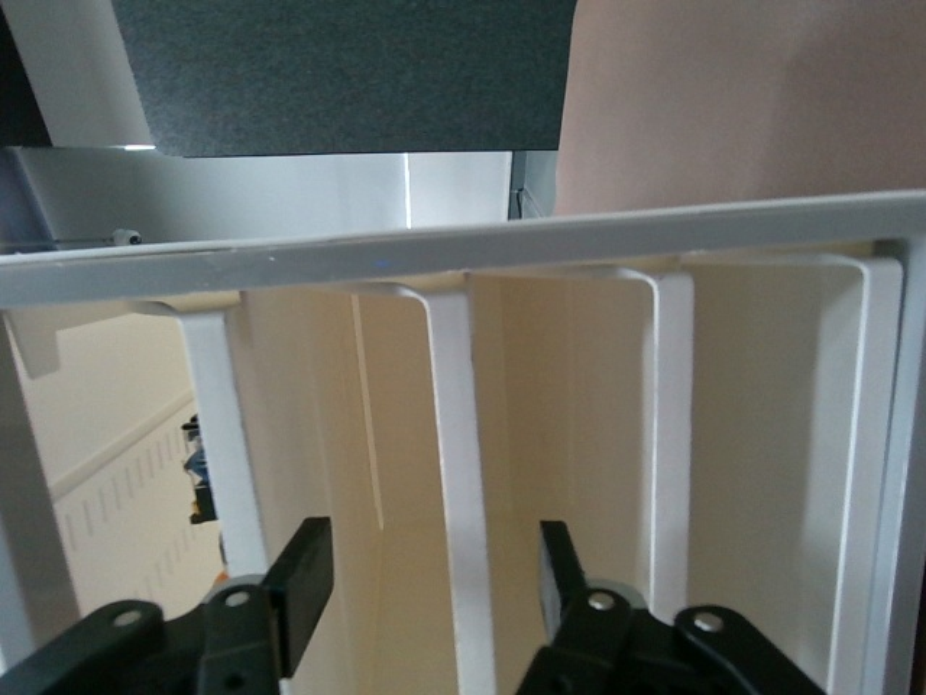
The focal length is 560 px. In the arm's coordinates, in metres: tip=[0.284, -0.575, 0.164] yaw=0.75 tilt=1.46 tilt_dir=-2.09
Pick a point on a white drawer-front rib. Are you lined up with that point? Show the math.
White drawer-front rib: pixel (450, 478)
Where the gripper would land if lowered straight down: (897, 515)
Gap right in the image ≈ -0.013 m
Gap up in the image ≈ 0.021 m
Image right, in the arm's axes = (cos(yaw), sin(yaw)) = (cos(0.75), sin(0.75)) = (0.732, 0.682)
Image up, in the arm's axes = (-sin(yaw), cos(yaw)) = (-0.682, 0.732)
Move = gap right × image right + gap up × image up = -0.013 × (0.732, 0.682) + 0.021 × (-0.682, 0.732) = (-0.024, 0.007) m
Goal = tip + move = (0.284, -0.575) + (-0.024, 0.007) = (0.260, -0.568) m
Distance to move = √((-0.024)² + 0.007²) = 0.025 m
Lined up (within 0.02 m)? 0.025 ≥ 0.02, so no
